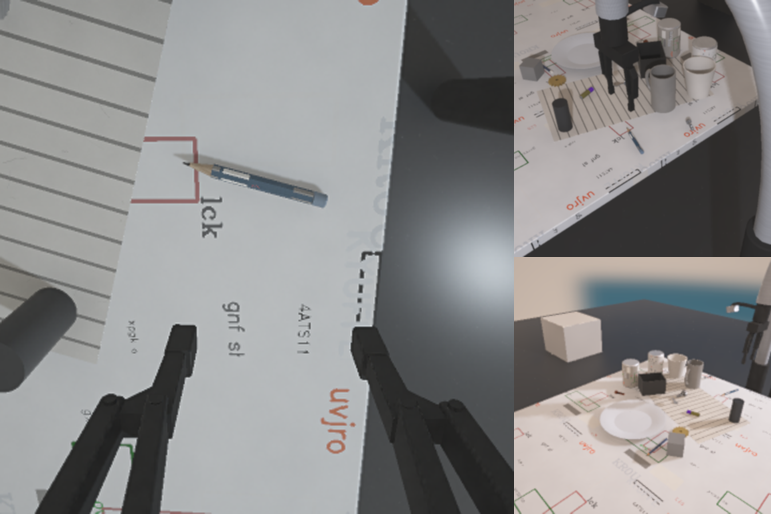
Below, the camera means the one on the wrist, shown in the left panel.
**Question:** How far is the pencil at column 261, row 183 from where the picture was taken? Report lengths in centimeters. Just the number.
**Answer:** 33

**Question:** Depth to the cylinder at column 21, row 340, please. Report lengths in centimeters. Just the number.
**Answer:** 30

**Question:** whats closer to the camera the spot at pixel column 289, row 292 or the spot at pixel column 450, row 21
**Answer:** spot at pixel column 289, row 292

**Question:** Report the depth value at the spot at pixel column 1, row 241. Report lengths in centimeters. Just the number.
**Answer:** 36

